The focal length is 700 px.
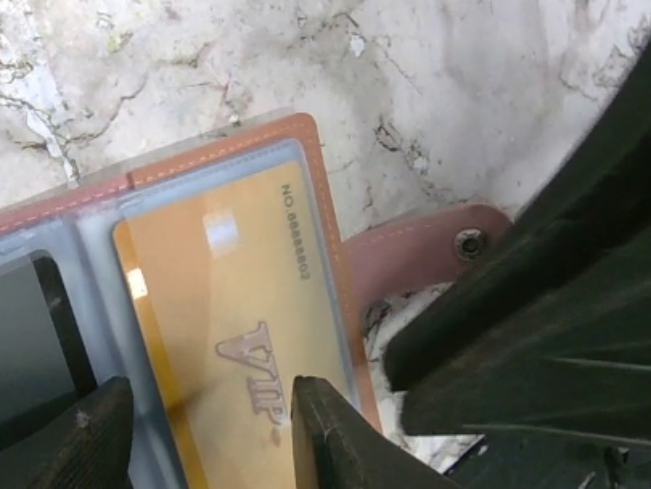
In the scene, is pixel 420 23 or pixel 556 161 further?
pixel 556 161

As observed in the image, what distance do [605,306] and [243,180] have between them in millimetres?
84

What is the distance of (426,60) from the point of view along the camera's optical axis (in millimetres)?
233

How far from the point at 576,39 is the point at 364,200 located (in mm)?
151

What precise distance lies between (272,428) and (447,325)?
0.05 meters

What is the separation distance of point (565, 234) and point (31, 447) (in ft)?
0.42

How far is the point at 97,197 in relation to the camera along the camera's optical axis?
143 mm

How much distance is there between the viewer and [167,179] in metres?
0.15

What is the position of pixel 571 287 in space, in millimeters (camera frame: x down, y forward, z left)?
(10, 158, -53)

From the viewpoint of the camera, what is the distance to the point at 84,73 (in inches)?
5.69

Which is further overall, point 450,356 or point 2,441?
point 450,356

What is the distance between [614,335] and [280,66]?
0.342 feet

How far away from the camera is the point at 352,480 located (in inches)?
3.44

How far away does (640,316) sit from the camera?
6.36 inches

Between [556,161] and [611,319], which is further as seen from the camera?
[556,161]

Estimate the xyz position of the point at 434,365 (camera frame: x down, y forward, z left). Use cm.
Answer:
(3.1, 17.9, -2.7)

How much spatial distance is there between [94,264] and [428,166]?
130mm

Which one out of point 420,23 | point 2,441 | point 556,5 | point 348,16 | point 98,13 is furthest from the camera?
point 556,5

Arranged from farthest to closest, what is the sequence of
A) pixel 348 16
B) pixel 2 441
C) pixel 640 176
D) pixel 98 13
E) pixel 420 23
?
pixel 420 23 > pixel 348 16 > pixel 640 176 > pixel 98 13 > pixel 2 441

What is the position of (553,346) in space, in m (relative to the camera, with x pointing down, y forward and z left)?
(0.023, 0.161, -0.051)

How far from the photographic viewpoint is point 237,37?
175 mm

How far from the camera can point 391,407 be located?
22.5 centimetres

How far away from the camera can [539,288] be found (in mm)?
175
